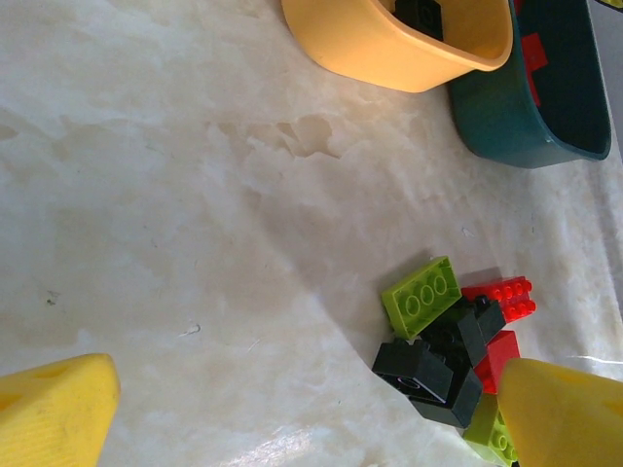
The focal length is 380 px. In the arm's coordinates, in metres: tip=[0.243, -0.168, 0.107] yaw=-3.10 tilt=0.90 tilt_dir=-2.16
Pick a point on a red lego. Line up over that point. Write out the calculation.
Red lego: at (502, 349)
Where the gripper would land: (180, 354)
Error right in the image ≈ 0.204 m
Error up in the image ≈ -0.002 m
Image right, in the arm's axes = (cos(yaw), sin(yaw)) = (cos(-3.10), sin(-3.10)) = (-0.999, -0.042)
Image up, in the arm's axes = (-sin(yaw), cos(yaw)) = (0.042, -0.999)
Move = error right × image right + error up × image up = 0.204 × (-0.999, -0.042) + (-0.002) × (0.042, -0.999) = (-0.204, -0.007) m
Target = tip + move = (0.243, -0.168) + (-0.204, -0.007) = (0.039, -0.175) m
Distance to move = √((-0.204)² + (-0.007)²) = 0.204 m
Lined up to begin with (within 0.02 m)? 0.204 ≥ 0.02, so no
